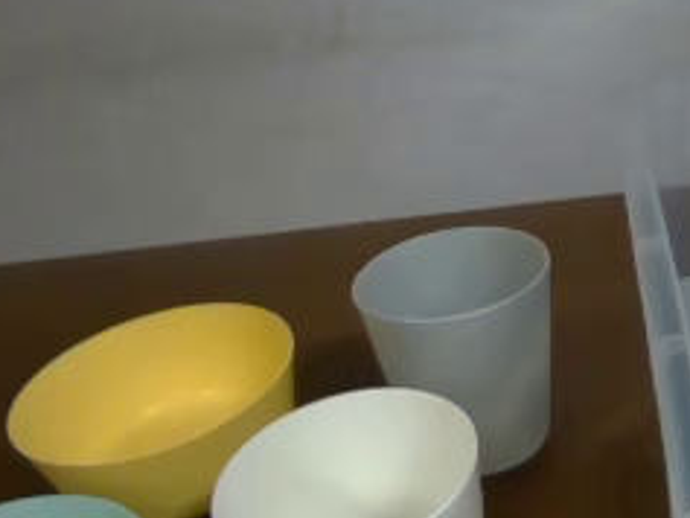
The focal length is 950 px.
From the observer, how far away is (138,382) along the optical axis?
1.562ft

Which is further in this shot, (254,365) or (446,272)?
(254,365)

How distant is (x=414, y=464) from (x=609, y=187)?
35.5 cm

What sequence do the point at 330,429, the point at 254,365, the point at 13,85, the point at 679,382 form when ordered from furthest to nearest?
the point at 13,85 → the point at 254,365 → the point at 330,429 → the point at 679,382

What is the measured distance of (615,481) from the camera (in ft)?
1.165

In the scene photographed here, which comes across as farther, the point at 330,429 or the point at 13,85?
the point at 13,85

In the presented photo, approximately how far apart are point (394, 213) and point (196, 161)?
13.3 centimetres

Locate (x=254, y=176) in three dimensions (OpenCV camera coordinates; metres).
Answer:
(-0.055, -0.054, 0.653)

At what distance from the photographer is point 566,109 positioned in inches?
23.16

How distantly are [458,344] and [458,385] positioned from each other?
19mm

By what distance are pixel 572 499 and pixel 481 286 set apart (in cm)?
9.6

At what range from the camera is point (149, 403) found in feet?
1.563

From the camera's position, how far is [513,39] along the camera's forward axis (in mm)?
579

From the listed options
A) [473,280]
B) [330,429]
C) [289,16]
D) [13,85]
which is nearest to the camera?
[330,429]

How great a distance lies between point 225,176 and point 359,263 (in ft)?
0.400

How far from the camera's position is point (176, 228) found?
683mm

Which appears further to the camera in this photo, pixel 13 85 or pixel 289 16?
pixel 13 85

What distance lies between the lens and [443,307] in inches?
15.72

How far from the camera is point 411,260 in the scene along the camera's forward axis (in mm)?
394

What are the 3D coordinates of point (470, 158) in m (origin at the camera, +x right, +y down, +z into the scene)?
(0.082, -0.065, 0.616)

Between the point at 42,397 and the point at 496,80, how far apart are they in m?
0.319

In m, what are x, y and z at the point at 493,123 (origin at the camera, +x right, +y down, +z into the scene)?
(0.095, -0.086, 0.603)

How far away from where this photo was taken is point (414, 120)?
24.17 inches
